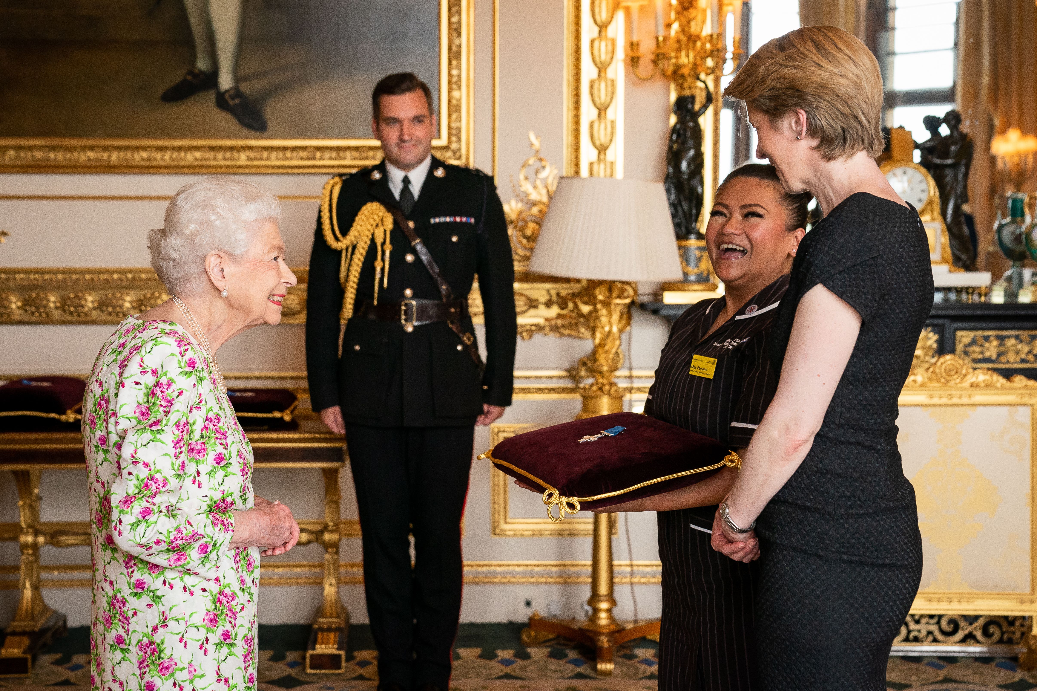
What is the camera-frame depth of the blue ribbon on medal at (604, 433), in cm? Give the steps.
Edges: (579, 442), (626, 427)
Actual size across the line of sight ≈ 9.2 cm
Apparent size = √((626 − 579)² + (442 − 427)²) = 49 px
Focal length ≈ 900 px
Depth = focal length × actual size / apparent size = 900 × 9.2 / 49 = 169.0 cm
